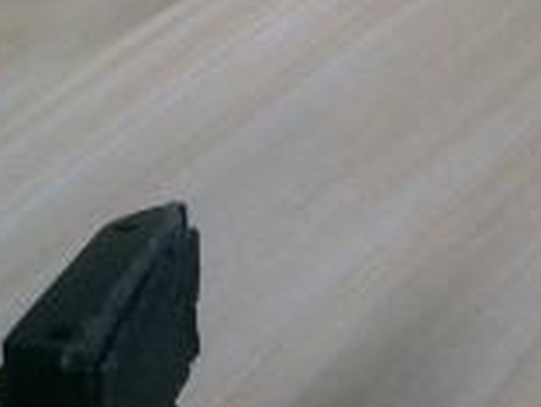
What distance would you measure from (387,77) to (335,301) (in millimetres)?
64

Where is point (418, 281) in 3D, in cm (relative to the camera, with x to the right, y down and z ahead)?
(3.4, 1.7, 16.6)

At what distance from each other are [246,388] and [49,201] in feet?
0.193

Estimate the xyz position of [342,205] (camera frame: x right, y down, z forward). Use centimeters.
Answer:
(1.7, 0.0, 17.3)

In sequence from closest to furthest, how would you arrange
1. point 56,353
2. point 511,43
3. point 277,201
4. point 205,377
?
point 56,353 < point 205,377 < point 277,201 < point 511,43

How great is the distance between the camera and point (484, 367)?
6.19 inches

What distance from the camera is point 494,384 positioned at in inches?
6.12

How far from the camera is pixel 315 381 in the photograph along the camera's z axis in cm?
15.3

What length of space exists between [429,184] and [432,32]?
0.159 feet

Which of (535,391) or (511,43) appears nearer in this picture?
(535,391)

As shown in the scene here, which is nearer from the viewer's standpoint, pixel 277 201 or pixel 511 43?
pixel 277 201

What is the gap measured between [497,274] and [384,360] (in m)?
0.035

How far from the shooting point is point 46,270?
16.0cm

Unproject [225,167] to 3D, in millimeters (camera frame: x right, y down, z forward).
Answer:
(-10, -8, 175)

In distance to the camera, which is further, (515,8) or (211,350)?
(515,8)

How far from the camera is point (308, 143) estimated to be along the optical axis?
0.181 metres

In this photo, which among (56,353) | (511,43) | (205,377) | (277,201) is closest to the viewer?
(56,353)

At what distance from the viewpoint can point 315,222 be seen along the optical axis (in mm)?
171

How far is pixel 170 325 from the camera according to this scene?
0.295 feet

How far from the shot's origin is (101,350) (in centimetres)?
7.1

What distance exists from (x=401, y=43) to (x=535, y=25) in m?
0.042

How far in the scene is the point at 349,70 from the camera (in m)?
0.193
